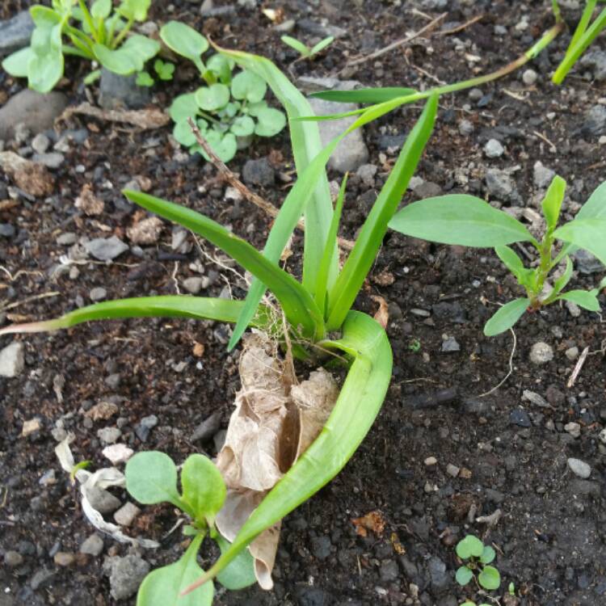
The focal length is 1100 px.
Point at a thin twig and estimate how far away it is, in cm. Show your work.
Location: (242, 186)
Endpoints: (187, 121), (351, 249)
Span in pixels = √((351 - 187)² + (249 - 121)²) = 208 px
Real span ≈ 6.6 cm
Depth = focal length × real span / span in pixels = 1100 × 6.6 / 208 = 34.9 cm
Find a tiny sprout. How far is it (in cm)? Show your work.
Location: (477, 563)
Endpoints: (464, 538), (490, 590)
Span in pixels = √((490 - 464)² + (590 - 538)²) = 58 px
Real span ≈ 1.7 cm
Depth = focal length × real span / span in pixels = 1100 × 1.7 / 58 = 32.2 cm
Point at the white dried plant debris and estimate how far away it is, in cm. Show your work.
Location: (267, 440)
Endpoints: (258, 581), (275, 346)
Span in pixels = √((275 - 258)² + (581 - 346)²) = 236 px
Real span ≈ 6.9 cm
Depth = focal length × real span / span in pixels = 1100 × 6.9 / 236 = 32.2 cm
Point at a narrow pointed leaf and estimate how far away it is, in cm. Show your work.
Location: (333, 432)
Endpoints: (190, 590), (386, 335)
Span in pixels = √((386 - 190)² + (590 - 335)²) = 322 px
Real span ≈ 8.7 cm
Depth = focal length × real span / span in pixels = 1100 × 8.7 / 322 = 29.7 cm
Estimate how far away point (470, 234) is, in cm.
31.5
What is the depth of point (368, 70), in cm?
42.9
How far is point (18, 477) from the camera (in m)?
0.34
